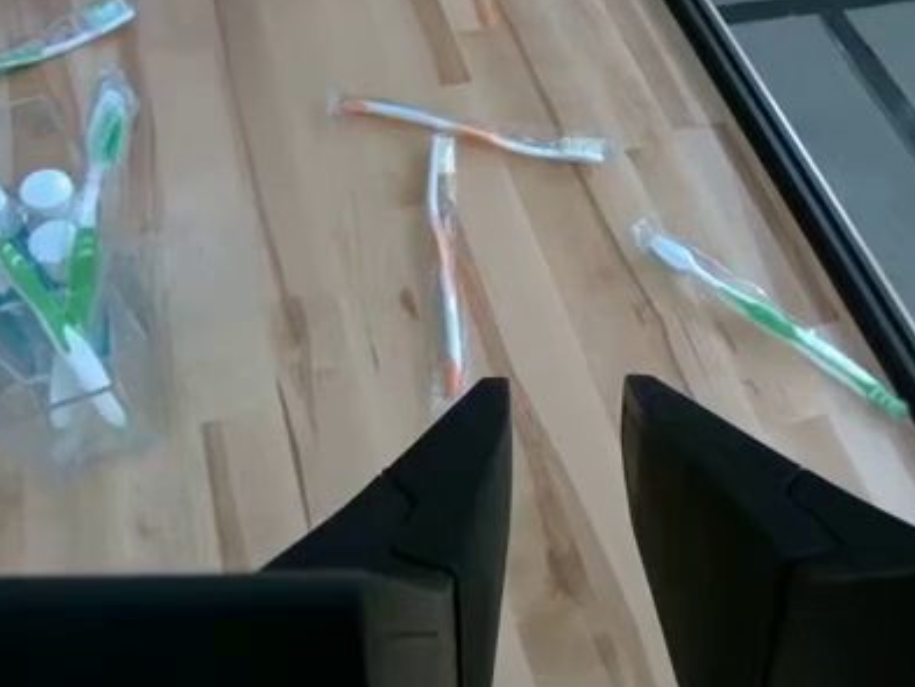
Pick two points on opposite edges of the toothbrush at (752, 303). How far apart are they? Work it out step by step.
Physical span ≈ 19.8 cm
Edge pixels: (637, 226), (906, 407)
Span in the image = √((906 - 637)² + (407 - 226)²) = 324 px
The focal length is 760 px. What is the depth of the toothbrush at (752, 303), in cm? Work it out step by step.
Distance = focal length · physical span / span in the image = 760 · 19.8 / 324 = 46.4 cm
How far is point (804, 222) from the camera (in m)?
0.523
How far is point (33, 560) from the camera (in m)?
0.366
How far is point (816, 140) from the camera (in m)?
1.726
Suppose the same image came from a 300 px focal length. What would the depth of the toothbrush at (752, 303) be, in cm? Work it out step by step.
Distance = focal length · physical span / span in the image = 300 · 19.8 / 324 = 18.3 cm
